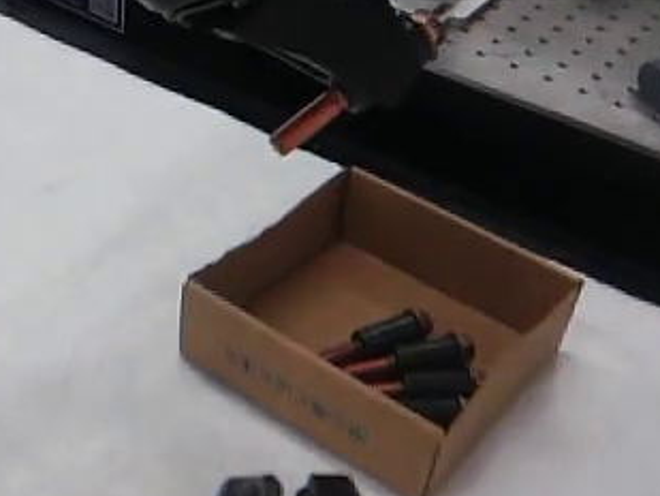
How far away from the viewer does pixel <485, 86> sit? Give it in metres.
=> 0.69 m or so.
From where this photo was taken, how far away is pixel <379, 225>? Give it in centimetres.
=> Estimated at 61 cm.
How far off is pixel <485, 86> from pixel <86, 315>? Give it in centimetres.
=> Best guess: 30 cm.
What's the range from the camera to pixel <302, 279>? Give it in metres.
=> Roughly 0.59 m from the viewpoint.
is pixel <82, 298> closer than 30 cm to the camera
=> No
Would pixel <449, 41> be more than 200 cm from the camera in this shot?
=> No
